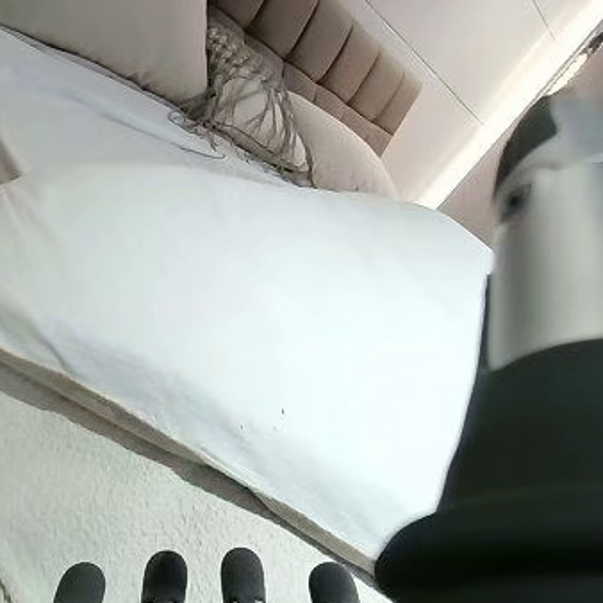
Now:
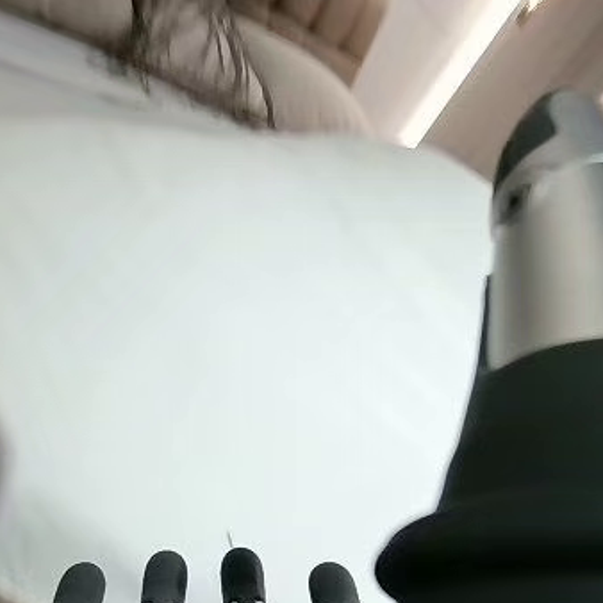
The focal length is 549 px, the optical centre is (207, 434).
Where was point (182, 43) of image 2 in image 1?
[244, 108]
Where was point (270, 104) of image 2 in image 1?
[311, 163]
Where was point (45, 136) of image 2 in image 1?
[165, 179]
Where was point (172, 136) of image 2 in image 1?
[246, 186]
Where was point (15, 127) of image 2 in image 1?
[145, 171]
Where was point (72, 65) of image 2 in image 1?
[160, 120]
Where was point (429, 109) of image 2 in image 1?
[450, 178]
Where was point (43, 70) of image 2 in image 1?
[140, 124]
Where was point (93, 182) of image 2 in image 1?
[197, 214]
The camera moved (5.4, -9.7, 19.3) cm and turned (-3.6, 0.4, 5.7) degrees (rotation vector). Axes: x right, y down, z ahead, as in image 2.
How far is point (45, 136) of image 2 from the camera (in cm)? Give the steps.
Match in image 1: (165, 179)
Lens distortion: small
Without the rotation = (165, 179) rotated by (3.6, -0.4, -5.7) degrees = (132, 141)
Disparity in x = 132 - 45 = 87 px
Pixels from centre = 132 - 207 = -75 px
Depth = (focal length · move right - pixels from centre · move ahead) / disparity = (549 · 5.4 - (-75) · 19.3) / 87 = (2964.6 - (-1447.5)) / 87 = 4412.1 / 87 = 50.7 cm
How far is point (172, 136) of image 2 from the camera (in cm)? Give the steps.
Match in image 1: (246, 186)
Lens distortion: small
Without the rotation = (246, 186) rotated by (3.6, -0.4, -5.7) degrees = (216, 141)
Disparity in x = 216 - 172 = 44 px
Pixels from centre = 216 - 207 = 9 px
Depth = (focal length · move right - pixels from centre · move ahead) / disparity = (549 · 5.4 - 9 · 19.3) / 44 = (2964.6 - 173.7) / 44 = 2790.9 / 44 = 63.4 cm
